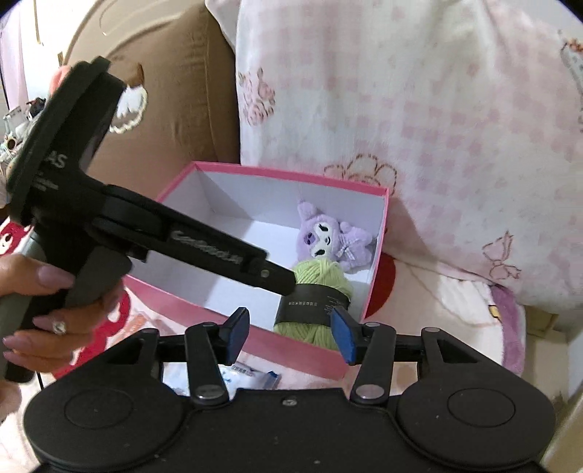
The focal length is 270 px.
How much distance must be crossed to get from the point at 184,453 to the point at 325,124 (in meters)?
0.334

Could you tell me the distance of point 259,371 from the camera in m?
0.274

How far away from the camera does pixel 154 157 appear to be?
411 millimetres

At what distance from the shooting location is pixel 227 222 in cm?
43.2

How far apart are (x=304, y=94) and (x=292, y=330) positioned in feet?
0.889

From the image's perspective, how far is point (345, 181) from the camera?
32.3cm

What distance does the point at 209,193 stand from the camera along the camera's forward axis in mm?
415

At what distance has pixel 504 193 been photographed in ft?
0.771

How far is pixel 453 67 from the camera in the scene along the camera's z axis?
193mm

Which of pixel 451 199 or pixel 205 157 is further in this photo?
pixel 205 157

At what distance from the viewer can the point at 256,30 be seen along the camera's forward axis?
0.262m

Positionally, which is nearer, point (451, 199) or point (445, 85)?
point (445, 85)

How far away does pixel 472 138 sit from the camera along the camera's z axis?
22.7 cm

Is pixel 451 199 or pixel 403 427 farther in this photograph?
pixel 451 199

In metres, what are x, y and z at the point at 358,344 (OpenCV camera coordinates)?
(0.025, 0.033, 0.092)

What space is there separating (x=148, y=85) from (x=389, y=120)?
379 mm

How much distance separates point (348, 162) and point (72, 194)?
0.299 metres

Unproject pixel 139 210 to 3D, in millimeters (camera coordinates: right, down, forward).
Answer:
(-57, -16, 93)

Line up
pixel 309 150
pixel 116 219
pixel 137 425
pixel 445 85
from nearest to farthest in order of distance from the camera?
pixel 137 425 → pixel 116 219 → pixel 445 85 → pixel 309 150

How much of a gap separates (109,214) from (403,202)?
310mm

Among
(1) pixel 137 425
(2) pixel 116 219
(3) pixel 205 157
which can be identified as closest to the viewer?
(1) pixel 137 425

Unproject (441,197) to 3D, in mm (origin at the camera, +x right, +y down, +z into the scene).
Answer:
(177, -63, 281)

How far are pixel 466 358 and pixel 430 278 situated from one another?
293mm
